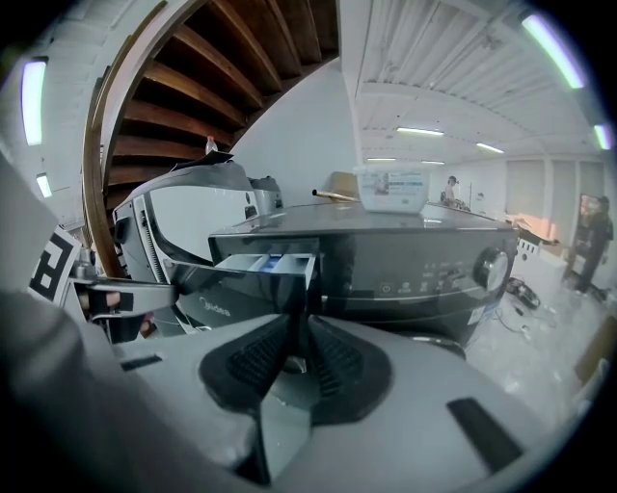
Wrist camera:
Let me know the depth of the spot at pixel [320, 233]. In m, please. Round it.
~0.18 meters
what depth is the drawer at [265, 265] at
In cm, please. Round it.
~19 centimeters
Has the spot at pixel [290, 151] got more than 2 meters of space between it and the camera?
nope
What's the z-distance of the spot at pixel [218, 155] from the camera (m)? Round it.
~0.50 meters
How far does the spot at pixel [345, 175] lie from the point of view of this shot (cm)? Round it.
~131 centimeters
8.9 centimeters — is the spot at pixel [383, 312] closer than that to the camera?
nope
